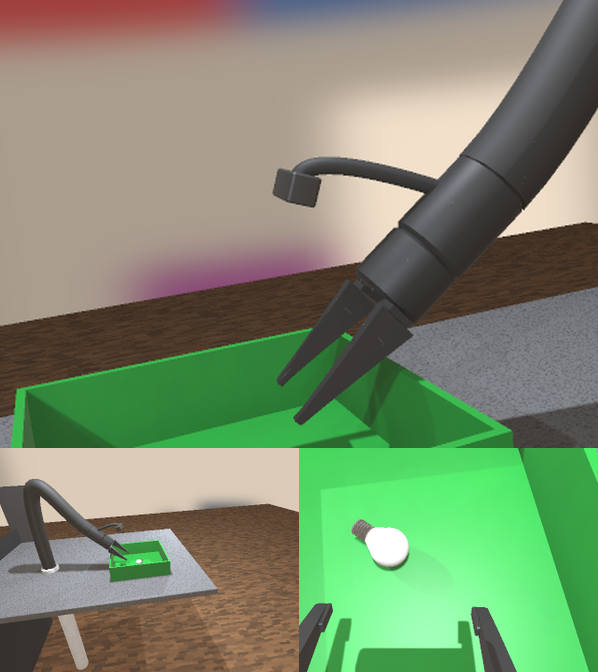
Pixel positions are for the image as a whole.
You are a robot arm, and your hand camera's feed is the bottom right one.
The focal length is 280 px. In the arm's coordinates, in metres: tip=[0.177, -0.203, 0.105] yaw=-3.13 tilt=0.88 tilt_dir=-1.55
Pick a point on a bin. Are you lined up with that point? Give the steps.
Bin: at (402, 635)
Spot straight below the gripper: (407, 619)
Error right in the image ~ -0.004 m
Error up in the image ~ -0.012 m
Image right, in the arm's axes = (cos(yaw), sin(yaw)) = (cos(-3.13), sin(-3.13)) = (-1.000, -0.012)
Image up, in the arm's axes = (-sin(yaw), cos(yaw)) = (0.012, -1.000)
Move = error right * image right + error up * image up = -0.004 * (-1.000, -0.012) + (-0.012) * (0.012, -1.000) = (0.004, 0.012) m
New position = tip + move = (0.177, -0.203) + (0.004, 0.012) = (0.181, -0.191) m
Distance to move = sqrt(0.004**2 + 0.012**2) = 0.013 m
Lined up (within 0.02 m)? 0.013 < 0.02, so yes
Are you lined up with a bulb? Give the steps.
Bulb: at (382, 543)
Spot straight below the gripper: (407, 619)
Error right in the image ~ -0.018 m
Error up in the image ~ 0.050 m
Image right, in the arm's axes = (cos(yaw), sin(yaw)) = (cos(-3.13), sin(-3.13)) = (-1.000, -0.012)
Image up, in the arm's axes = (-sin(yaw), cos(yaw)) = (0.012, -1.000)
Move = error right * image right + error up * image up = -0.018 * (-1.000, -0.012) + 0.050 * (0.012, -1.000) = (0.019, -0.050) m
New position = tip + move = (0.177, -0.203) + (0.019, -0.050) = (0.196, -0.253) m
Distance to move = sqrt(0.019**2 + (-0.050)**2) = 0.053 m
Lined up (within 0.02 m)? 0.053 >= 0.02, so no
